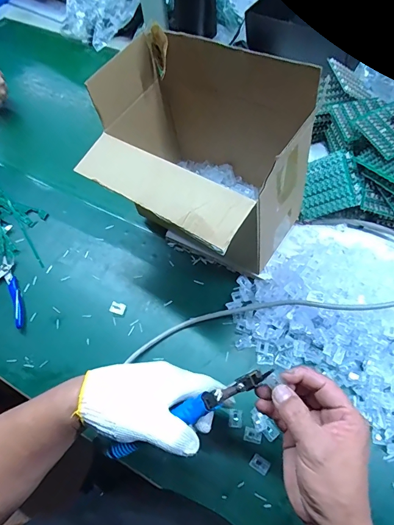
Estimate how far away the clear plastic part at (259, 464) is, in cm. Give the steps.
Opposite edges: (251, 458), (268, 470)
Real span ≈ 2.5 cm
Span in the image = √((268 - 251)² + (470 - 458)²) = 21 px
Focal length ≈ 370 px
Distance = focal length × real span / span in the image = 370 × 2.5 / 21 = 44.0 cm
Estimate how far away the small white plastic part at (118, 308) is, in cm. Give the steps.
Opposite edges: (110, 306), (125, 310)
Real span ≈ 2.3 cm
Span in the image = √((125 - 110)² + (310 - 306)²) = 16 px
Distance = focal length × real span / span in the image = 370 × 2.3 / 16 = 53.2 cm
